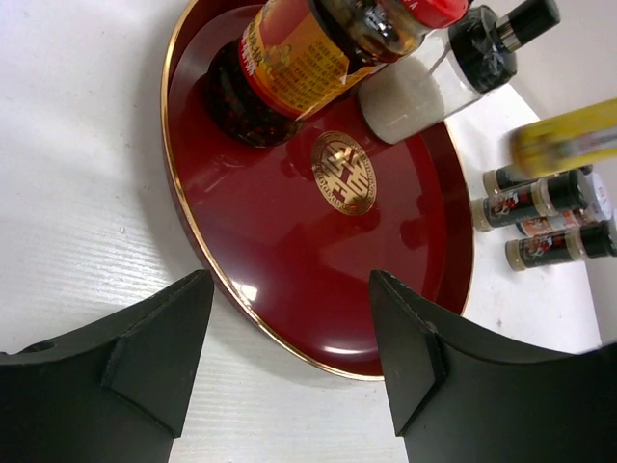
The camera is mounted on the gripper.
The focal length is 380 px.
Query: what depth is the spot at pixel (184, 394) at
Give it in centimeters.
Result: Approx. 11 centimeters
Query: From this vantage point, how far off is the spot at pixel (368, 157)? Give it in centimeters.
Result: Approx. 32 centimeters
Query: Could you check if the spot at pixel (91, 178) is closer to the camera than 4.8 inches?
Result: No
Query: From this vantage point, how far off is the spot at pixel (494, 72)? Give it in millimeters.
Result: Approx. 256 millimeters
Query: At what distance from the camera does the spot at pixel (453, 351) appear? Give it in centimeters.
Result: Approx. 7 centimeters
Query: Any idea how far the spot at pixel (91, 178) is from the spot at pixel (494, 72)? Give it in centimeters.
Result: Approx. 26 centimeters
